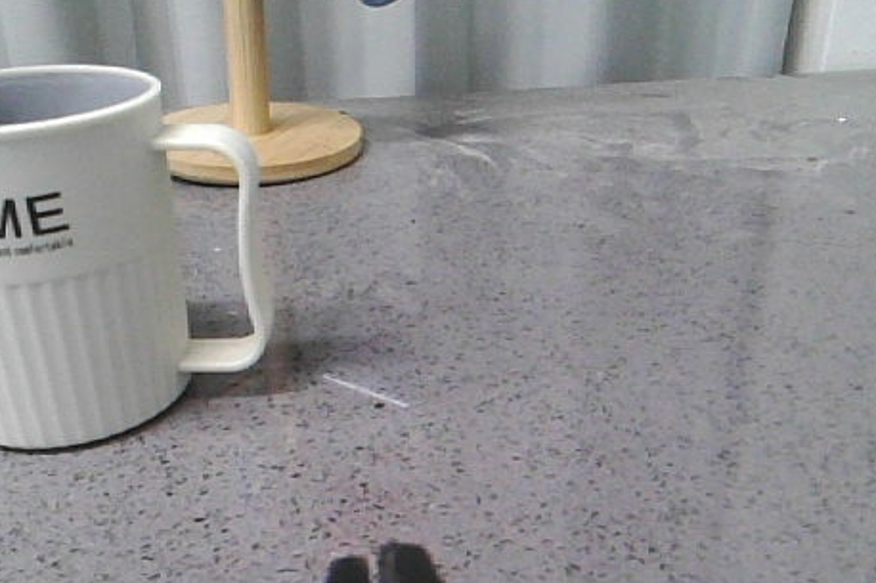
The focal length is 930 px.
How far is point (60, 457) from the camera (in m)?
0.273
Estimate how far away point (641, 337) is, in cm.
32.7
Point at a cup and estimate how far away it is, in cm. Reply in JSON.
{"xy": [44, 255], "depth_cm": 24.4}
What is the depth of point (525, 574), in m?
0.221
